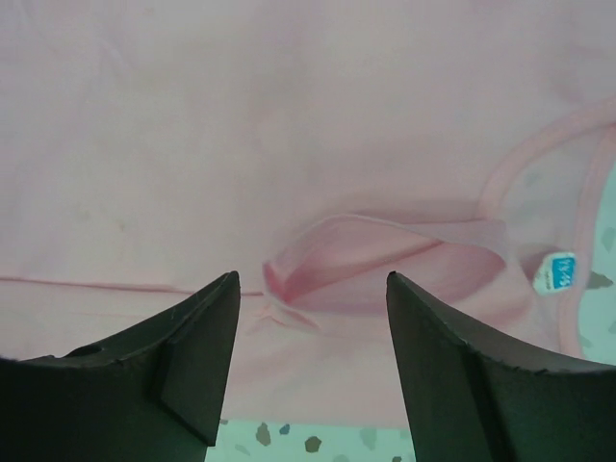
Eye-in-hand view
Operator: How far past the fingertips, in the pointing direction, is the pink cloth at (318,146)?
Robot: 11.6 centimeters
